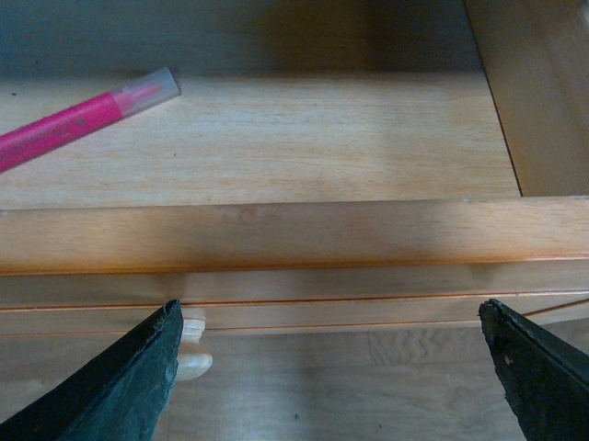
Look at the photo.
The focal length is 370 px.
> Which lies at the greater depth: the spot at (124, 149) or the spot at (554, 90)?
spot at (124, 149)
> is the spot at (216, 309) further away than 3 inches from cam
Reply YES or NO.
YES.
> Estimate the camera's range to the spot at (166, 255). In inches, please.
3.1
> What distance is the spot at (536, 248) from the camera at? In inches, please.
3.3
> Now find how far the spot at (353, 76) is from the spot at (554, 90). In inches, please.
4.0
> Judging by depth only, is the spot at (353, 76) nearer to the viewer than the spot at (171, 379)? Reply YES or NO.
NO.
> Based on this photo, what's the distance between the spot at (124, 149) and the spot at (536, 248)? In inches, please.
7.5
